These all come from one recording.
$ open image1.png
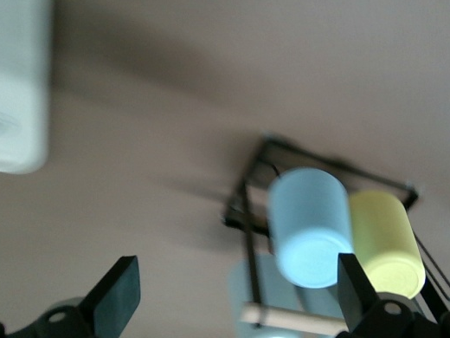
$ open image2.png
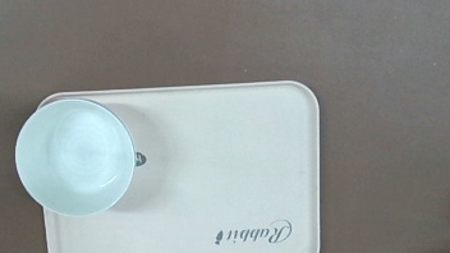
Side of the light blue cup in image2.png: left.
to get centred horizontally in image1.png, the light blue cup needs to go left.
